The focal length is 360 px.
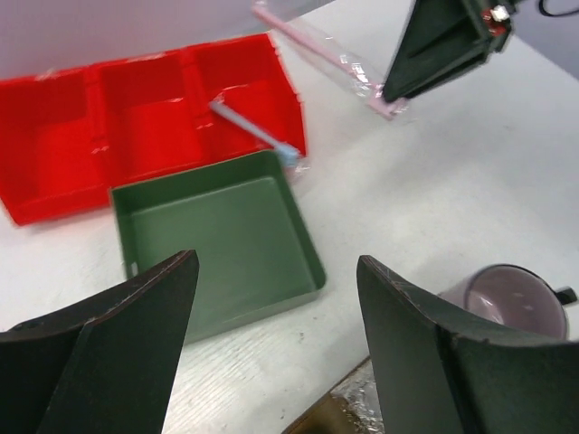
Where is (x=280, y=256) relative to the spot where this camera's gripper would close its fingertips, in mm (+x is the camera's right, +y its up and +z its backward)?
(-4, -26, -286)

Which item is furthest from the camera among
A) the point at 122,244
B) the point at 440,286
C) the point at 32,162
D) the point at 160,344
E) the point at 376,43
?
the point at 376,43

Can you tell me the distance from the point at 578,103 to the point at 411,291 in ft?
2.20

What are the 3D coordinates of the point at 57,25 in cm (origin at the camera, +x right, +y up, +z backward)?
(-28.7, 24.4, -43.9)

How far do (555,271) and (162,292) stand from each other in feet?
1.66

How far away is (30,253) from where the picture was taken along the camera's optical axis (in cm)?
42.4

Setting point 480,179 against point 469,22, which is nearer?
point 469,22

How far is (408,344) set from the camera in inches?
3.31

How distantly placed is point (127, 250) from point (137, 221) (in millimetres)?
75

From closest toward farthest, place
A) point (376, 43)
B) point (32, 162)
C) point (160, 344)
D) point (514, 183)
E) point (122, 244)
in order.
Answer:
point (160, 344)
point (122, 244)
point (32, 162)
point (514, 183)
point (376, 43)

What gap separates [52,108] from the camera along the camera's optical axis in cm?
47.0

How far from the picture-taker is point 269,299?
41.3 centimetres

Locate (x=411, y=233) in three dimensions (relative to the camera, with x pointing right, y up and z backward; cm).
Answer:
(15.9, -1.6, -45.7)

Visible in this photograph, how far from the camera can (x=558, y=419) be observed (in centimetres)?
4.2

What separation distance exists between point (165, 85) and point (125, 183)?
0.537ft

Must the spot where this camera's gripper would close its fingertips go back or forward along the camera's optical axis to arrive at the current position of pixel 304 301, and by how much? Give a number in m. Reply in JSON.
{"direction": "forward", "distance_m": 0.247}

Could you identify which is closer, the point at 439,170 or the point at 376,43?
the point at 439,170

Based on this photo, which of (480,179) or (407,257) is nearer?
(407,257)

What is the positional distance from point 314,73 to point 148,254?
0.38 m

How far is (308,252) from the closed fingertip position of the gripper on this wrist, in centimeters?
26.5

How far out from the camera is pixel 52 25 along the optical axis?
436 mm

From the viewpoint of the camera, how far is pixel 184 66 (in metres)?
0.45

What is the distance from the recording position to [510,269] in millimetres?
323

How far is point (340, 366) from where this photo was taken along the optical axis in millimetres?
387

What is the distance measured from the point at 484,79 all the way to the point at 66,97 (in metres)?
0.63

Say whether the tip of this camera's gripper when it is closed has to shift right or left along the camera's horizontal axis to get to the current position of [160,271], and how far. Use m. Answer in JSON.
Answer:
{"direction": "left", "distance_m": 0.036}

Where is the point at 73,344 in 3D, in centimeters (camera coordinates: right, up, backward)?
(-4.0, -2.3, -6.6)
